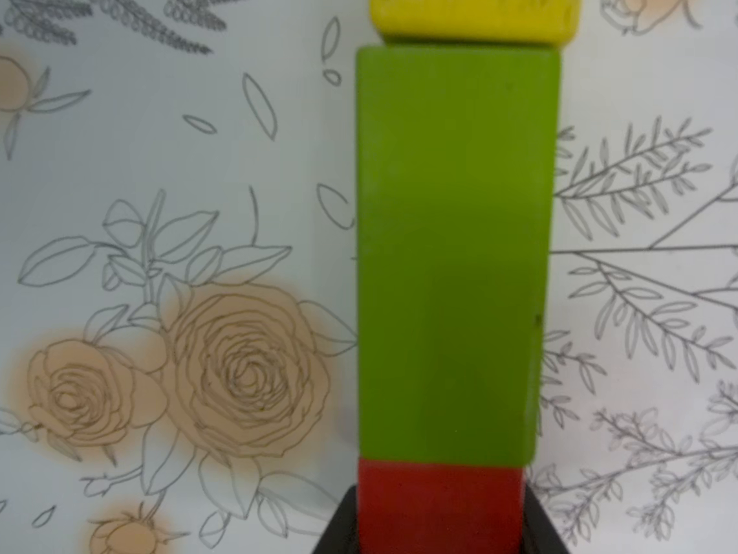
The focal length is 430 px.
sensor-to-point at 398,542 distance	7.9 centimetres
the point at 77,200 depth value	10.7 centimetres
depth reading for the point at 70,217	10.9 centimetres
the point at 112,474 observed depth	12.2 centimetres
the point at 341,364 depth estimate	10.4 centimetres
